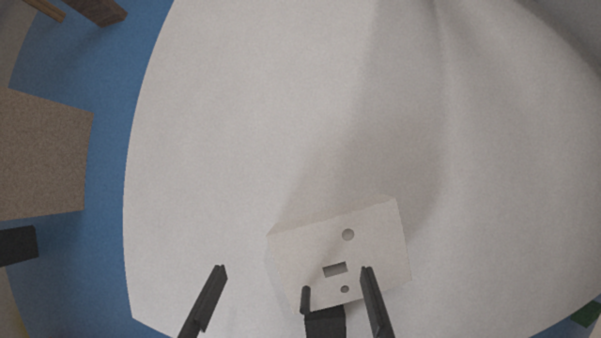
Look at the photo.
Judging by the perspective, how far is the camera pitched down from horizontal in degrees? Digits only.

87

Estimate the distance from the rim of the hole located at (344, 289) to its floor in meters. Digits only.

0.01

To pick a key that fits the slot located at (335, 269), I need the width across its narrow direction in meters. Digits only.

0.01

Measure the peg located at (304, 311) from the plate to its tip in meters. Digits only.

0.03

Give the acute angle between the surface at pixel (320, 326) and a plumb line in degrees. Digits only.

90

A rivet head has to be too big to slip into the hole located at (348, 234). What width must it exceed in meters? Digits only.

0.01

